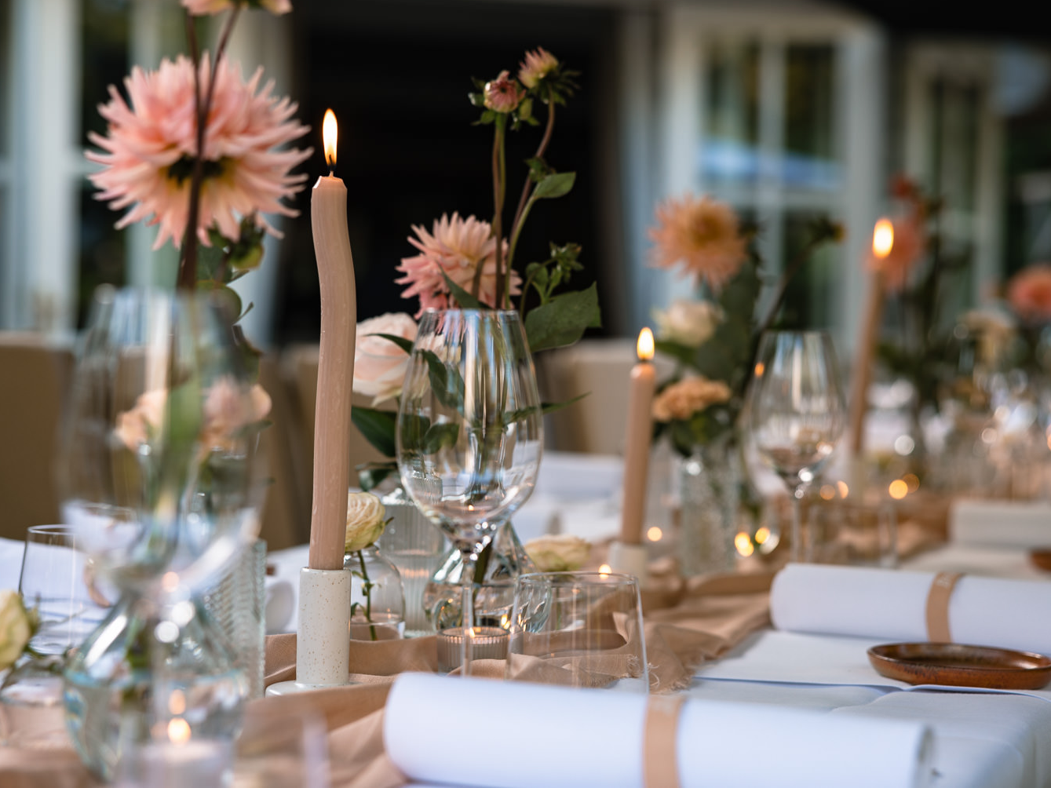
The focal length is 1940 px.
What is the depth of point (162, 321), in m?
0.945
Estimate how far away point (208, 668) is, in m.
1.006
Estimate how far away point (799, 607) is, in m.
1.415
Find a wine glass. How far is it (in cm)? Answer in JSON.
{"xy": [469, 430], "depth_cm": 114.8}
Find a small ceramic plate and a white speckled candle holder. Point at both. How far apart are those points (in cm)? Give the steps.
Small ceramic plate: at (961, 665), depth ≈ 128.2 cm
White speckled candle holder: at (320, 632), depth ≈ 117.9 cm
Gap across the image ≈ 41.4 cm
Depth gap = 128.2 - 117.9 = 10.3 cm
Total distance = √(gap across the image² + depth gap²) = √(41.4² + 10.3²) = 42.7 cm
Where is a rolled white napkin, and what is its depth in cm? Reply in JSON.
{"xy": [965, 615], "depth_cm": 135.0}
